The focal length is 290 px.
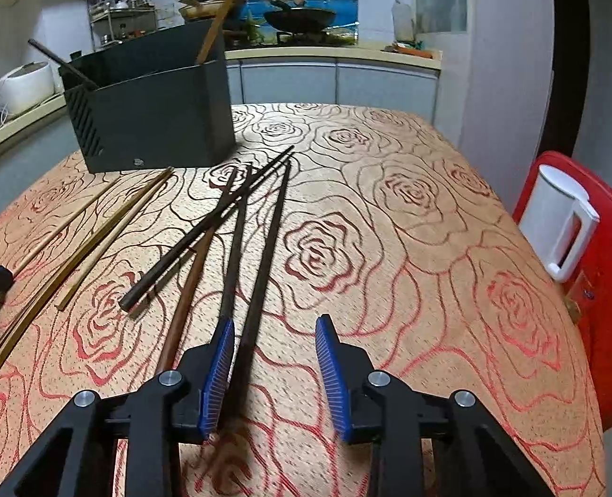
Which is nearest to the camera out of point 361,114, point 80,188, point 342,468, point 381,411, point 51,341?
point 381,411

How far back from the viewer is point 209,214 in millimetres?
210

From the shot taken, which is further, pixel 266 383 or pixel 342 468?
pixel 266 383

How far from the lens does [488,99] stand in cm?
65.0

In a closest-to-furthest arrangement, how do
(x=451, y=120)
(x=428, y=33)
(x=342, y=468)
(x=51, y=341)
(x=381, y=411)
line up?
(x=381, y=411) < (x=342, y=468) < (x=51, y=341) < (x=451, y=120) < (x=428, y=33)

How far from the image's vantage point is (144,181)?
0.900 ft

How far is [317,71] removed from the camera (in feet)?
3.022

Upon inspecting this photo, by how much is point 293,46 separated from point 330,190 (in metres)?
0.930

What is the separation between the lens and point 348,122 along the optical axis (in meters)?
0.418

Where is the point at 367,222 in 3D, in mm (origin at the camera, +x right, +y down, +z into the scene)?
(47, -20, 219)

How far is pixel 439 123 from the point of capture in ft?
2.983

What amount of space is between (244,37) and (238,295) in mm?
1514

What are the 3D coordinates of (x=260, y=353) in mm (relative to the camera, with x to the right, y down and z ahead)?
(-21, 51, 135)

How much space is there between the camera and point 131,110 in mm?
249

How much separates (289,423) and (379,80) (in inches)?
43.14

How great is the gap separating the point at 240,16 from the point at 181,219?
4.626 feet

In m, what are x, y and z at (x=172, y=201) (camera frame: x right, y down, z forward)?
(-0.120, -0.043, 0.241)

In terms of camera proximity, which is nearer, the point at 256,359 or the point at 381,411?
the point at 381,411

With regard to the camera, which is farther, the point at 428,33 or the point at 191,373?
the point at 428,33

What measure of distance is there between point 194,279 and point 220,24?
0.216 meters

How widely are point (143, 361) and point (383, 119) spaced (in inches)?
18.65

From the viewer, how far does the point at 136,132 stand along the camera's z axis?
0.268 metres

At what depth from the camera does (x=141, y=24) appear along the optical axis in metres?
1.079
